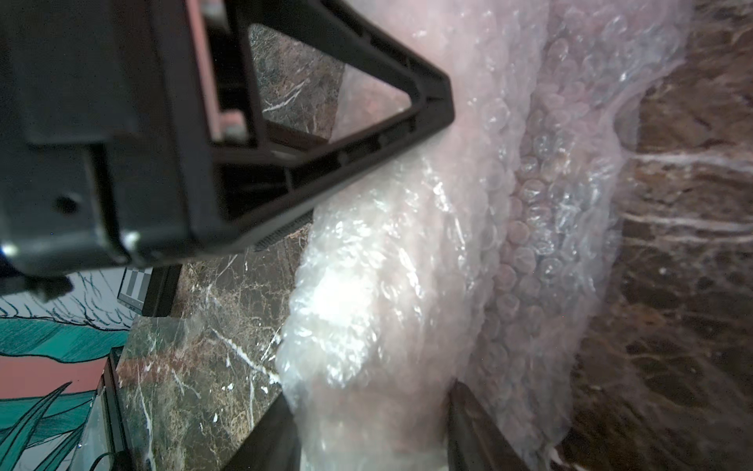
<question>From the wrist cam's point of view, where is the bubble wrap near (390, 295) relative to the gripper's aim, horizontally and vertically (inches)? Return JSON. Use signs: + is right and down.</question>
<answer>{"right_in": 0.2, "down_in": -1.6}</answer>
